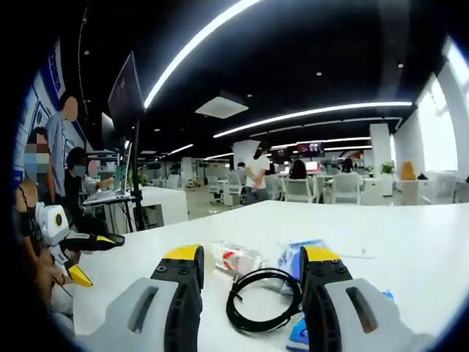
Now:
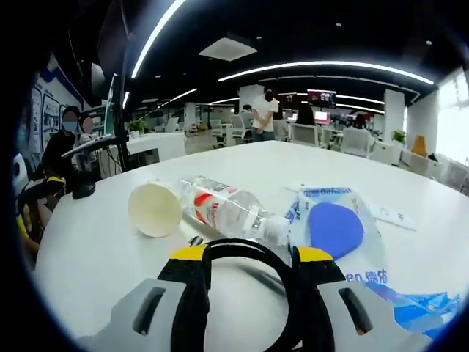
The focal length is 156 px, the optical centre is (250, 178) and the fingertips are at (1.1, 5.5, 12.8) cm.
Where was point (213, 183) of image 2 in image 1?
[232, 245]
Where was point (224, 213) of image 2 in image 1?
[242, 262]
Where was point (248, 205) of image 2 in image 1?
[255, 257]
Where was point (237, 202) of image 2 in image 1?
[249, 256]
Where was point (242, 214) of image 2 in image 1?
[252, 262]
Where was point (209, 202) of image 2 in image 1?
[233, 256]
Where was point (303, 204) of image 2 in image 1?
[289, 253]
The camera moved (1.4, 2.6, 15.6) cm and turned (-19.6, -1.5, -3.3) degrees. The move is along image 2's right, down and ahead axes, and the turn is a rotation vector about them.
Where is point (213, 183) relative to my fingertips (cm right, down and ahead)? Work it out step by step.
Match in image 1: (232, 245)
Lens distortion: too large to triangulate
Estimated depth ≈ 20.9 cm
Right of the camera ≈ -5.1 cm
Down from the camera ≈ 0.8 cm
Offset = (right, down, depth) - fingertips = (-5.1, 0.8, 20.9) - (1.1, 5.5, 12.8) = (-6.2, -4.7, 8.1) cm
Between the fingers? no
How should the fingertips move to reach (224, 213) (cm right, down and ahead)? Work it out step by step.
Match in image 1: (242, 262)
Lens distortion: too large to triangulate
Estimated depth ≈ 16.7 cm
Right of the camera = (x - centre x) * depth / focal length = (224 - 250) * 16.7 / 156 = -2.8 cm
Down from the camera = (y - centre y) * depth / focal length = (213 - 178) * 16.7 / 156 = 3.7 cm
Offset = (right, down, depth) - fingertips = (-2.8, 3.7, 16.7) - (1.1, 5.5, 12.8) = (-3.9, -1.8, 3.9) cm
Between the fingers? no
